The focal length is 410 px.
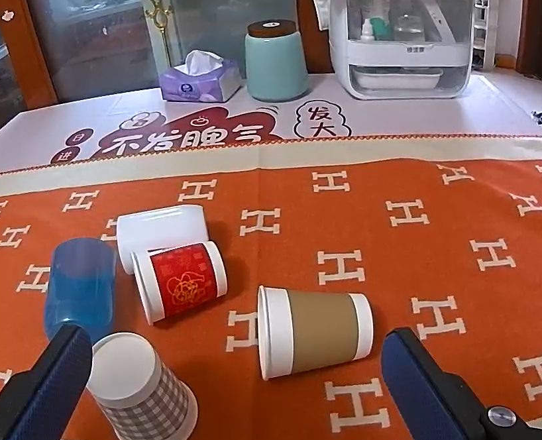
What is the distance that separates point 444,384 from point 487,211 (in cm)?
44.0

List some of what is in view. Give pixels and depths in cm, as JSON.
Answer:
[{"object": "white cup", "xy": [161, 229], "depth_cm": 40.4}, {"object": "grey checked paper cup", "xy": [144, 393], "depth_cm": 23.8}, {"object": "red paper cup", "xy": [181, 280], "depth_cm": 35.0}, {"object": "brown-sleeved paper cup", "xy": [313, 329], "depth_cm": 29.6}, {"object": "blue plastic cup", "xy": [80, 289], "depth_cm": 34.5}]

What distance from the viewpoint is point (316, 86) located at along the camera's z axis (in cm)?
79.0

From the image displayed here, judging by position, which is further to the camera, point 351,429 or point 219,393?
point 219,393

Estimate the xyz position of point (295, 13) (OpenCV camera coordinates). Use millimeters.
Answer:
(60, -451, 810)

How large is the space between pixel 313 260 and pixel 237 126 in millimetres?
336

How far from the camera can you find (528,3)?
8.247ft

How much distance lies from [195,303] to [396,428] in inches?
8.27

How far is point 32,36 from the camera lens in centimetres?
77.3

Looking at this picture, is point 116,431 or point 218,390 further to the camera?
point 218,390

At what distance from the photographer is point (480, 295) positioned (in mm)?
369

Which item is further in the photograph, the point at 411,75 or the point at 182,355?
the point at 411,75

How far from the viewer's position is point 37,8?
29.51 inches

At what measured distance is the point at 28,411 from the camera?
71 millimetres

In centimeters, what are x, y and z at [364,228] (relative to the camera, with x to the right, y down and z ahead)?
(10.8, 0.9, 45.9)

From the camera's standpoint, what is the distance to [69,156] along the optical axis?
2.172 ft

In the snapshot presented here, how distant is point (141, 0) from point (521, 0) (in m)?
3.342

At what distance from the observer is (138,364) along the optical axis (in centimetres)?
24.9
